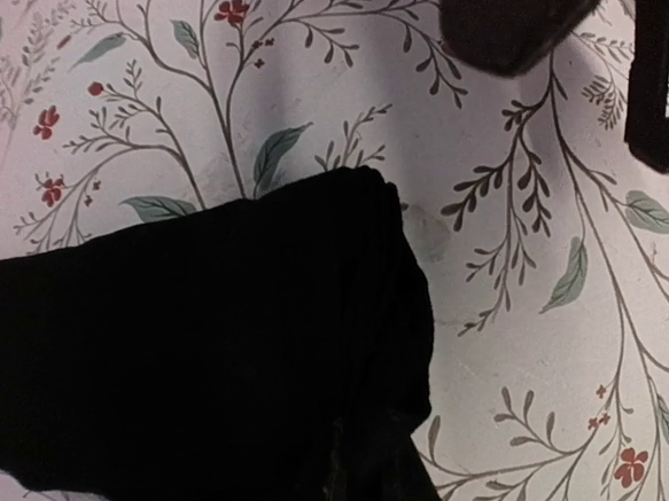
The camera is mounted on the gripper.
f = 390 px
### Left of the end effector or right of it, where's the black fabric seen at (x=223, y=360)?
Left

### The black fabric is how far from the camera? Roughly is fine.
10 cm

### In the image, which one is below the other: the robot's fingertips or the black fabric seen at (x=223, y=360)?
The robot's fingertips

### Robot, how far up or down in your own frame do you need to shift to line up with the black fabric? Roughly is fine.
Up 1 cm

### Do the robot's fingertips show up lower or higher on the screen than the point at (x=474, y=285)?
Lower

